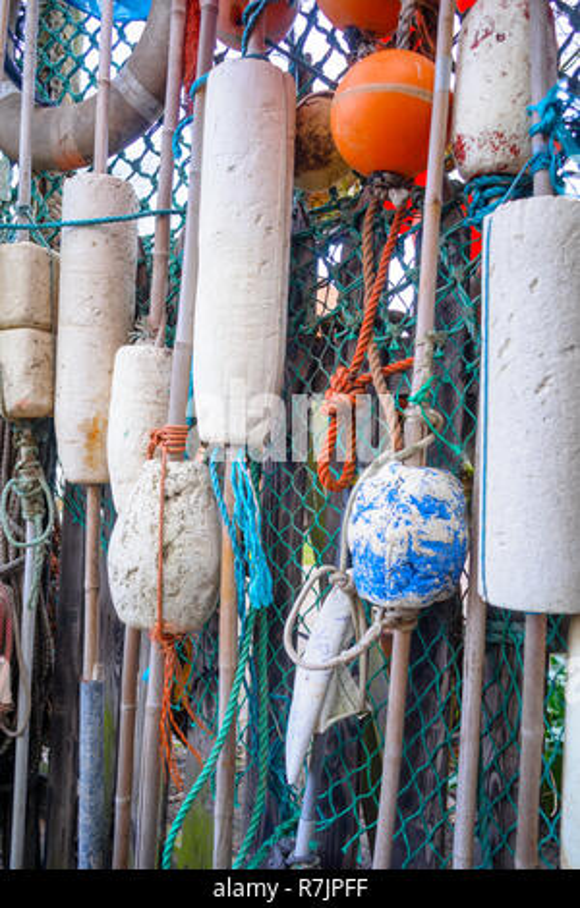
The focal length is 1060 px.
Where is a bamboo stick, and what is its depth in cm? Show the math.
Pixel: (225, 690)
Endpoints: (225, 868), (229, 451)
Span in pixels = √((229 - 225)² + (868 - 451)²) = 417 px
Actual span ≈ 49.3 cm
Depth = focal length × actual span / span in pixels = 1060 × 49.3 / 417 = 125.3 cm
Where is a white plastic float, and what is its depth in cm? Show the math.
Pixel: (244, 252)
Endpoints: (232, 441), (252, 58)
Span in pixels = √((252 - 232)² + (441 - 58)²) = 384 px
Actual span ≈ 44.6 cm
Depth = focal length × actual span / span in pixels = 1060 × 44.6 / 384 = 123.1 cm
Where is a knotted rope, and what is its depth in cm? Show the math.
Pixel: (159, 630)
Endpoints: (167, 425), (178, 789)
Span in pixels = √((178 - 167)² + (789 - 425)²) = 364 px
Actual span ≈ 44.0 cm
Depth = focal length × actual span / span in pixels = 1060 × 44.0 / 364 = 128.1 cm
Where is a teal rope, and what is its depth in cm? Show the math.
Pixel: (217, 744)
Endpoints: (165, 868), (256, 613)
Span in pixels = √((256 - 165)² + (868 - 613)²) = 271 px
Actual span ≈ 31.4 cm
Depth = focal length × actual span / span in pixels = 1060 × 31.4 / 271 = 122.8 cm
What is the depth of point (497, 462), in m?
1.077
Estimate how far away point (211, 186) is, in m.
1.255
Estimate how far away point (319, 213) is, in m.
1.421
